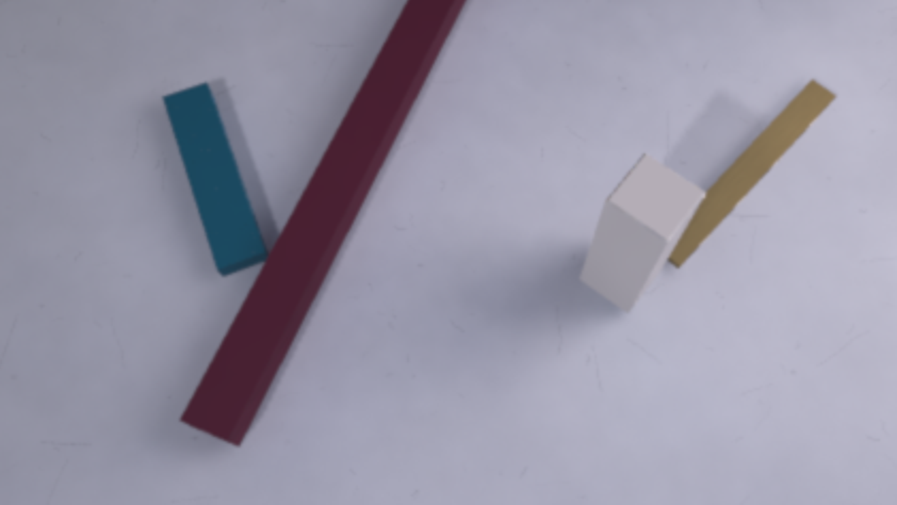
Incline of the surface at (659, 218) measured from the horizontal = 1°
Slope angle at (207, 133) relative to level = 0°
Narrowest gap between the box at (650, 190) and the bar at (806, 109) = 0.7 centimetres
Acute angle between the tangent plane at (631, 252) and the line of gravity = 0°
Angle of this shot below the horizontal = 67°
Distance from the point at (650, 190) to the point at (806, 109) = 15.1 centimetres
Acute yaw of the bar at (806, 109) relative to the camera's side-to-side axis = 46°
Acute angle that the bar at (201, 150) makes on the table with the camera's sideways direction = 68°
